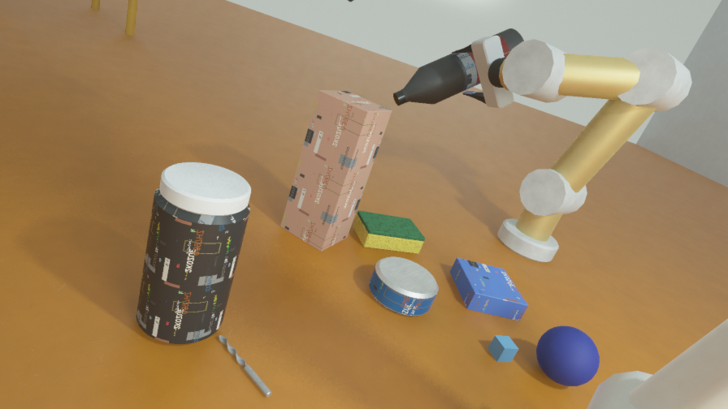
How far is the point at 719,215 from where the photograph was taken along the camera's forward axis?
2113mm

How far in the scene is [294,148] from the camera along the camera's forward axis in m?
0.96

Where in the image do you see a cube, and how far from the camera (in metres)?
(503, 348), 0.502 metres

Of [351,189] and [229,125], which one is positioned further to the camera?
[229,125]

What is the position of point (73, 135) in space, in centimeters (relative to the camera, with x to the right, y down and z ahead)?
(-45.3, -10.8, 67.8)

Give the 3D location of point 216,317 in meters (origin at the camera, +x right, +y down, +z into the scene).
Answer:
(-0.132, 0.102, 0.389)

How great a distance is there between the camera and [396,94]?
0.95 metres

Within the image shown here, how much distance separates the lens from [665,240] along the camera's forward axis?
130.4cm

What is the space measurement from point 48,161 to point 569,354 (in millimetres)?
695

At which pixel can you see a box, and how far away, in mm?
(334, 167), 564 mm

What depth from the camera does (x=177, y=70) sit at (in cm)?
124.9

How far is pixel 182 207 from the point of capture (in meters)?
0.33

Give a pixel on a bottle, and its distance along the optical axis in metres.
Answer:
(449,75), 0.939 metres

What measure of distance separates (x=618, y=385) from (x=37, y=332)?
0.46m

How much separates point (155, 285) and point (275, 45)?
7.762ft

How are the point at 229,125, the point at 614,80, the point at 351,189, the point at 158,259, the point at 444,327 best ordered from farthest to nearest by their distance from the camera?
the point at 229,125 → the point at 614,80 → the point at 351,189 → the point at 444,327 → the point at 158,259

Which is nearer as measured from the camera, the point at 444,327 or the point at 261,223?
the point at 444,327

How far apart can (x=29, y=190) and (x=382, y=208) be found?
0.53m

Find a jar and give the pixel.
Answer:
(192, 251)

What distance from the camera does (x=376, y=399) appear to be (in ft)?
1.31

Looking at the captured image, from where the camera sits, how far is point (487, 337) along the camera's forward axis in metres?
0.55
